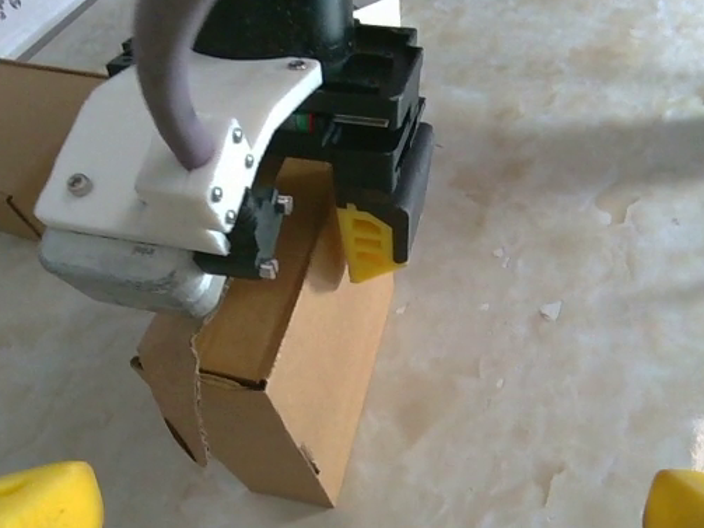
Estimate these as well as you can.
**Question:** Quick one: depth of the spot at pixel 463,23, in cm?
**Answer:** Estimated at 57.3 centimeters.

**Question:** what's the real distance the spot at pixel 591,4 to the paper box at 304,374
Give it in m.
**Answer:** About 0.534 meters apart.

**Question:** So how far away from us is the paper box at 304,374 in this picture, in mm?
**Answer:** Around 218 millimeters.

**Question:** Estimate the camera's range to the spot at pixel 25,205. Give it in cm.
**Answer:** It's 42.1 centimeters away.

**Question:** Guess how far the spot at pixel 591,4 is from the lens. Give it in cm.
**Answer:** The spot at pixel 591,4 sits about 56.5 centimeters away.

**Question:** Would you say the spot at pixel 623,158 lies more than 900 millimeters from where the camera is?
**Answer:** No

